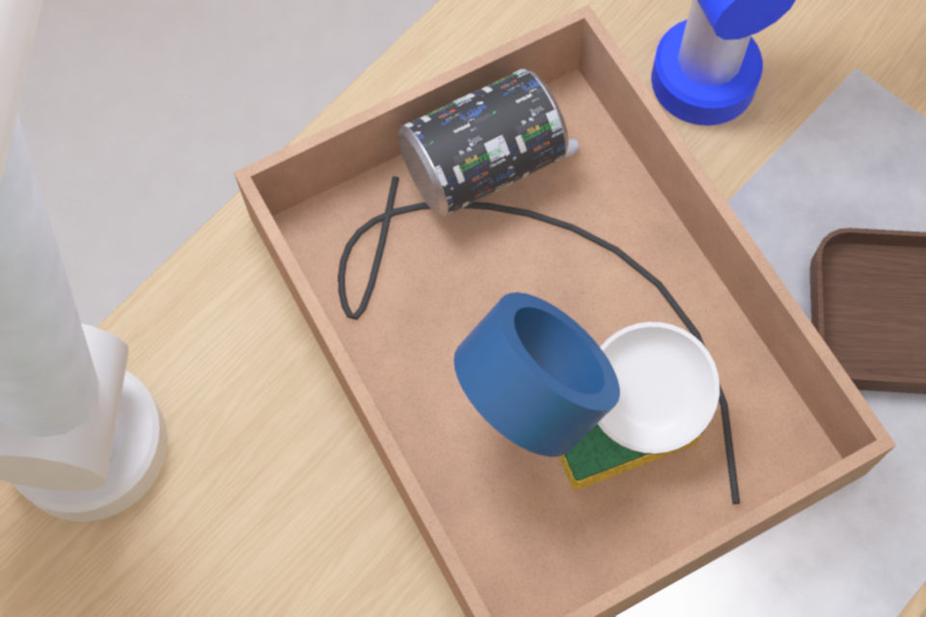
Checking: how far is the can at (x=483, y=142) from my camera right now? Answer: Around 95.8 centimeters.
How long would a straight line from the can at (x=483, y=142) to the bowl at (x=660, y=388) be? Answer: Around 21.7 centimeters.
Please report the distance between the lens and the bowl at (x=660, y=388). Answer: Around 92.3 centimeters.
